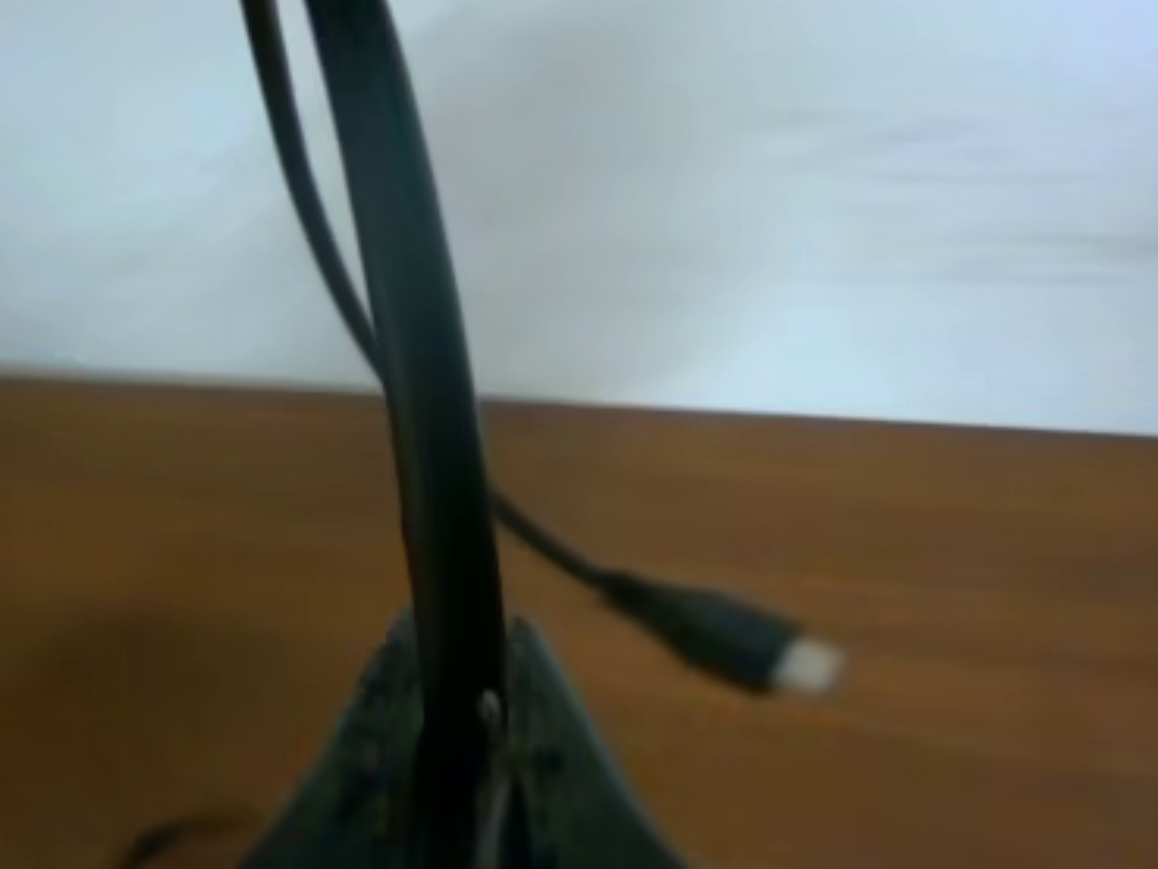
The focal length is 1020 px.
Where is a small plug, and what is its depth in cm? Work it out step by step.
Location: (732, 638)
Edges: (601, 587), (832, 680)
Apparent span = √((832 - 601)² + (680 - 587)²) = 249 px
Physical span ≈ 11.1 cm
Depth = focal length × physical span / apparent span = 1020 × 11.1 / 249 = 45.5 cm
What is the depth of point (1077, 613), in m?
0.421
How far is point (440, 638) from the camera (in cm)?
8.1
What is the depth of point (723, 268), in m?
0.447
